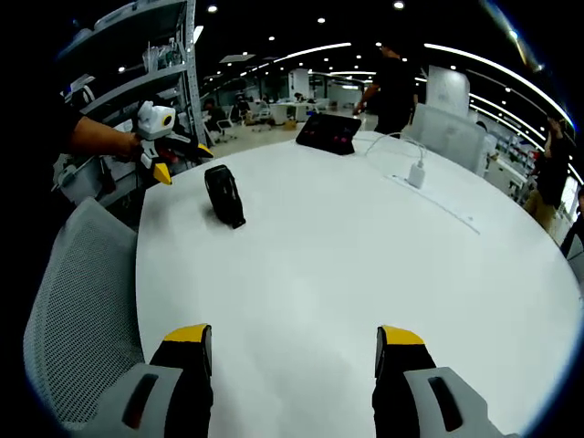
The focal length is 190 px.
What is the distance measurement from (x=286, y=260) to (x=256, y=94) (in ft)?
18.83

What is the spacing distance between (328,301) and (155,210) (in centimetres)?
42.3

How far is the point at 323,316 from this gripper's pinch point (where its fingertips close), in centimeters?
7.2

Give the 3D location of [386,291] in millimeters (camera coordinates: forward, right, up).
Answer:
(203, 109, -69)

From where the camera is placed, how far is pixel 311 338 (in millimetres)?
169

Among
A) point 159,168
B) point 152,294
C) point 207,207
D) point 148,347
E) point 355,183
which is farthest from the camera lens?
point 355,183

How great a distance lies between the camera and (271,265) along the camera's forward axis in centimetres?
24.3

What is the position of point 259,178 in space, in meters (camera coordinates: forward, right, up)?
(0.435, -0.080, 0.128)

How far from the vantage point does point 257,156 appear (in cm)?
55.7

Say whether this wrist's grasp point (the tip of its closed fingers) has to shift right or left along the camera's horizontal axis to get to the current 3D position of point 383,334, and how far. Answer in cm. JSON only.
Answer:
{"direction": "right", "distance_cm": 4.4}

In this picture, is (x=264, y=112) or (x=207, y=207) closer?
(x=207, y=207)

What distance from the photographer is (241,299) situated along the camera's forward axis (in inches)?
8.07

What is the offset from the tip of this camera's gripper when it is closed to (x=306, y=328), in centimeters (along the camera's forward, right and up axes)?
(5.2, 0.8, -3.5)

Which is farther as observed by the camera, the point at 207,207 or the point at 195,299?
the point at 207,207

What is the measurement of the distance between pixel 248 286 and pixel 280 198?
19.3 cm

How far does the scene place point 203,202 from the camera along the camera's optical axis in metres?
0.37

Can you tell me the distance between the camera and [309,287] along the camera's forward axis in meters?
0.21

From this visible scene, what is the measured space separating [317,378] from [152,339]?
187mm

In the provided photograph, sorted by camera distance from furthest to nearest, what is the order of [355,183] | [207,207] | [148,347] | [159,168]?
[355,183]
[207,207]
[159,168]
[148,347]

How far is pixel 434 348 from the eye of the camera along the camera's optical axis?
13.9cm

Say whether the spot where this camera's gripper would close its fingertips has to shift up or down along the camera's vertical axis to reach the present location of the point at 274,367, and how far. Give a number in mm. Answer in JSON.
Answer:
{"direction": "down", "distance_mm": 63}

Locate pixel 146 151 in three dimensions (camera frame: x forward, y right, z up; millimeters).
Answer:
(266, -283, 157)

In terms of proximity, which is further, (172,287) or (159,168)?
(159,168)

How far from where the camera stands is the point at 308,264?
9.49 inches

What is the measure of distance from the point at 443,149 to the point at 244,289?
1166 millimetres

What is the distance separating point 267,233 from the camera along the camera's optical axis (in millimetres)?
288

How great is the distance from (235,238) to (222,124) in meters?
4.62
